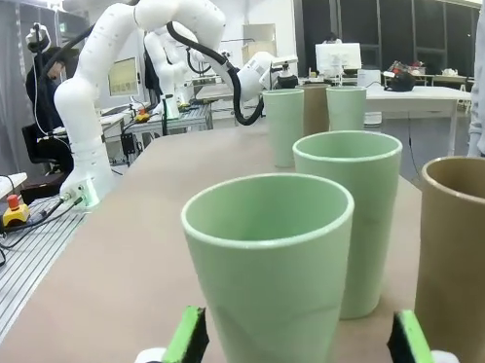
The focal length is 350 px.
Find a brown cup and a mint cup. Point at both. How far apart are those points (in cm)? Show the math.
Brown cup: at (484, 205), depth: about 16.2 cm
Mint cup: at (293, 247), depth: about 14.4 cm
Difference in the image plane: about 10.5 cm
Depth difference = 16.2 - 14.4 = 1.8 cm
Distance = sqrt(difference in the image plane^2 + depth difference^2) = sqrt(10.5^2 + 1.8^2) = 10.7 cm
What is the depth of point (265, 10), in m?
5.070
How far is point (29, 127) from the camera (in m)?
2.503
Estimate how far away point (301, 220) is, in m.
0.222
